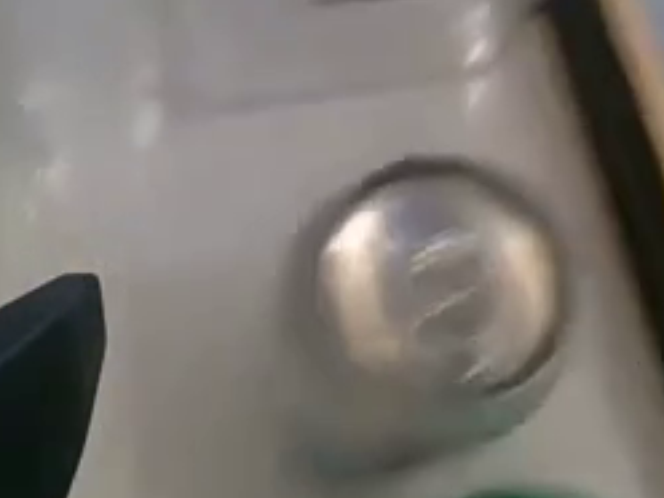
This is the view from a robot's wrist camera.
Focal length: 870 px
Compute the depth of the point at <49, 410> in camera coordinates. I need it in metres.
0.091 m.
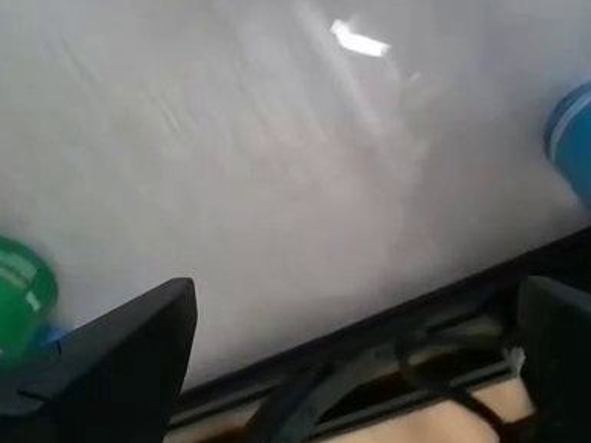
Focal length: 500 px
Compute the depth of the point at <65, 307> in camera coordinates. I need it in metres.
0.323 m.
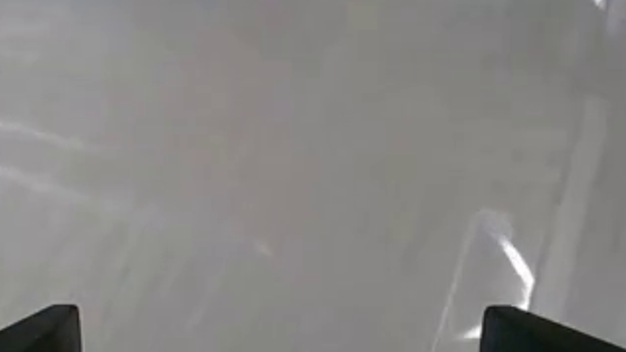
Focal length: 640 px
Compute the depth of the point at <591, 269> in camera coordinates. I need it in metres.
0.253 m.
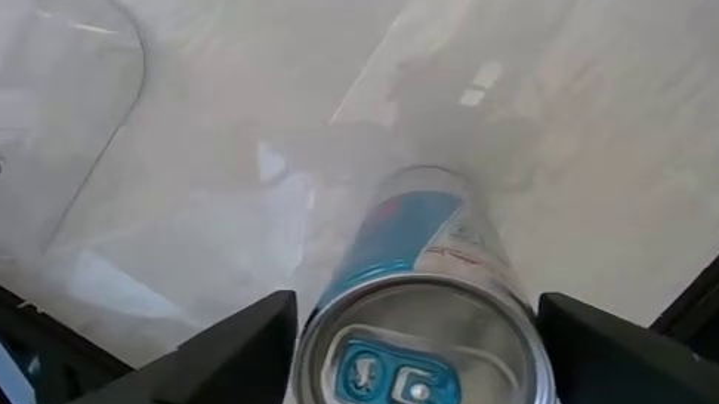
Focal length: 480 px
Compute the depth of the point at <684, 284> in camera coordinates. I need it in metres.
0.211 m.
